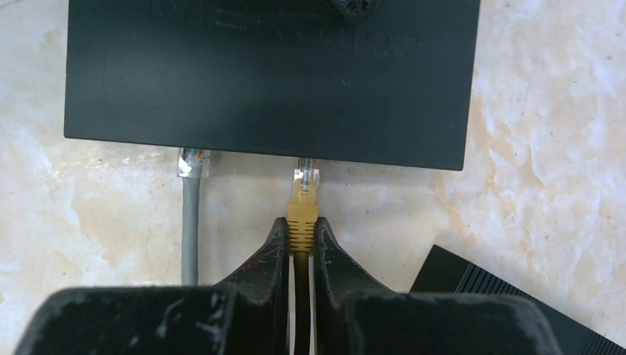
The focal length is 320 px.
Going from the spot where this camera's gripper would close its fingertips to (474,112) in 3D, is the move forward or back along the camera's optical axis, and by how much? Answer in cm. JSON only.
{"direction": "forward", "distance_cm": 2.4}

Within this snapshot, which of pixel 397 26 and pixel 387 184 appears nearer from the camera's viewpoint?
pixel 397 26

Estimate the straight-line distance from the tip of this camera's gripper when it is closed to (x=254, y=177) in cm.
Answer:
3.1

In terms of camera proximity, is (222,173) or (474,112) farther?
(474,112)

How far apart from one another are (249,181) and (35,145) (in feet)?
0.279

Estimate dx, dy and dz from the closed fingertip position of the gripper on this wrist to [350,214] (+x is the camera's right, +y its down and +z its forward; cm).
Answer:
(2.2, -0.3, 1.1)

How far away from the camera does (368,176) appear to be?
0.527ft

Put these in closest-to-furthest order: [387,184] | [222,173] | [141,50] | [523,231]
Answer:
[141,50] < [222,173] < [387,184] < [523,231]

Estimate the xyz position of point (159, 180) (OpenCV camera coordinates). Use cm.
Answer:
(-6.6, 0.0, 13.7)

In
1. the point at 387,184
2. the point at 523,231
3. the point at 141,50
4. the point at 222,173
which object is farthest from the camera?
the point at 523,231

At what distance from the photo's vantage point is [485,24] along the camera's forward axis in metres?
0.170

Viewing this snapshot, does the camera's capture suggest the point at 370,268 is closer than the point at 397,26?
No

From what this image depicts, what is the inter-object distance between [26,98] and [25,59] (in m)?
0.015

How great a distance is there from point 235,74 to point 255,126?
21 mm

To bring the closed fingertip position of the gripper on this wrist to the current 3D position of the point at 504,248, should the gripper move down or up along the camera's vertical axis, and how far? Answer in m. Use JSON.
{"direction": "down", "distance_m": 0.019}

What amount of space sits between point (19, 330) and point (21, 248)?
34 mm

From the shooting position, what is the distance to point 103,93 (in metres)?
0.112

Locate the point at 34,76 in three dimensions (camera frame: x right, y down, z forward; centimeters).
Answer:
(-10.9, -4.0, 12.3)

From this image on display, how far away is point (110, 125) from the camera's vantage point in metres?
0.114

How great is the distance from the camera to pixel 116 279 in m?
0.136

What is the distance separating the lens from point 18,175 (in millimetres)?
124

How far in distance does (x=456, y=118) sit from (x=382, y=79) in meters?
0.039

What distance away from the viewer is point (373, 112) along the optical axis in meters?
0.132

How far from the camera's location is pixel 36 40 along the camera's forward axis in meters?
0.122

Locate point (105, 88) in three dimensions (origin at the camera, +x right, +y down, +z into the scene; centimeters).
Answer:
(-7.4, -3.2, 11.2)

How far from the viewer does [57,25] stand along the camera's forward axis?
4.87 inches

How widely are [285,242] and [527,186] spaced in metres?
0.155
